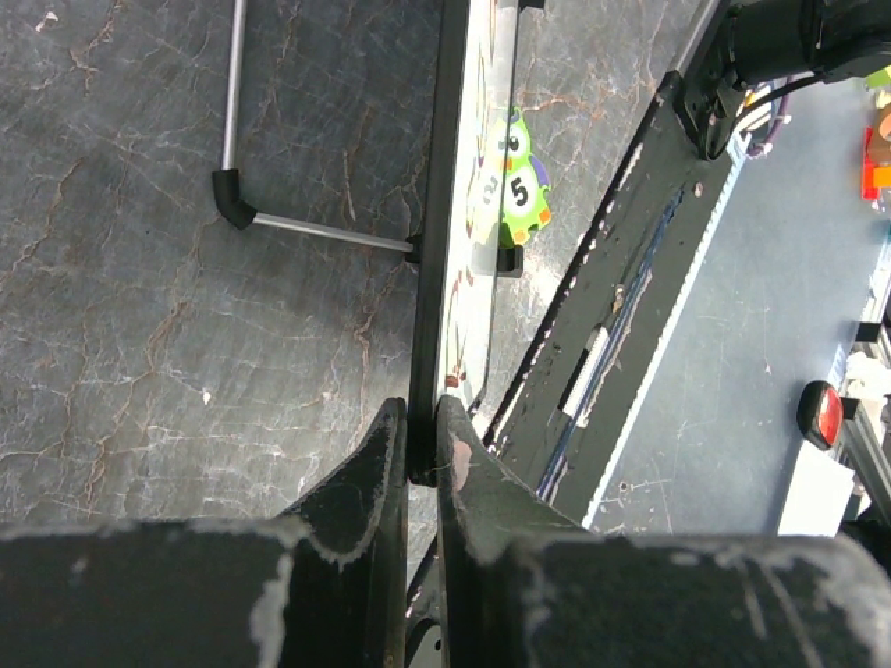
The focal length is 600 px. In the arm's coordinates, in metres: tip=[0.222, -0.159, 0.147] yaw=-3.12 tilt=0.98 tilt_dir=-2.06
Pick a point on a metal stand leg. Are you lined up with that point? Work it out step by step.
Metal stand leg: at (237, 212)
Where the gripper would land if it went straight down: (231, 361)
Offset right in the image ≈ 0.003 m
Offset up in the image ≈ 0.065 m
Image right, in the arm's axes = (cos(yaw), sin(yaw)) = (cos(-3.12), sin(-3.12)) = (-1.000, -0.022)
Image up, in the arm's axes = (-sin(yaw), cos(yaw)) = (0.022, -1.000)
Move = offset right * image right + offset up * image up = 0.003 * (-1.000, -0.022) + 0.065 * (0.022, -1.000) = (-0.002, -0.065) m
Goal = tip + move = (0.222, -0.159) + (-0.002, -0.065) = (0.220, -0.224) m
Length of the move = sqrt((-0.002)^2 + (-0.065)^2) = 0.065 m
Lined up (within 0.02 m)? 0.065 >= 0.02, so no
